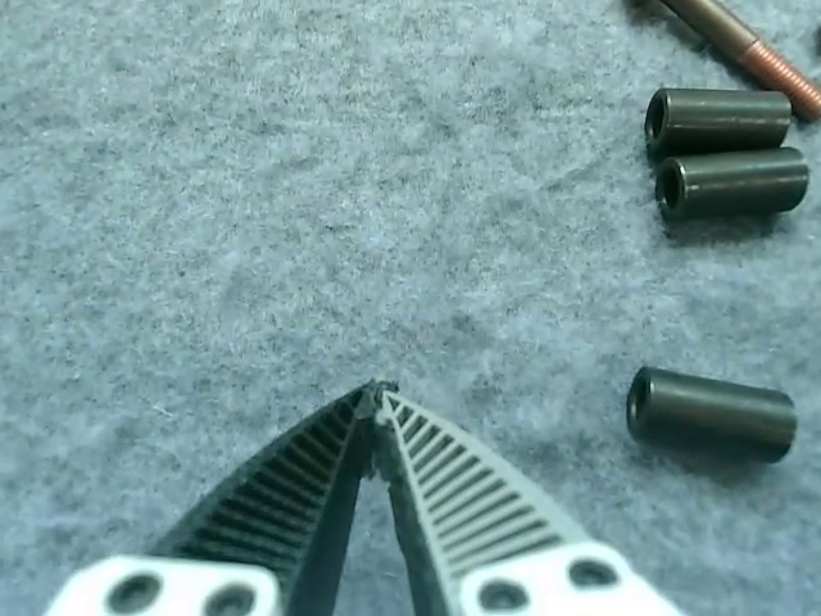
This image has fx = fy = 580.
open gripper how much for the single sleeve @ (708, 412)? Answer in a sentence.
The estimated width of the single sleeve @ (708, 412) is 17 mm.
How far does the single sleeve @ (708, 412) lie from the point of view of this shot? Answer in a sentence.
The distance from the camera to the single sleeve @ (708, 412) is 138 mm.
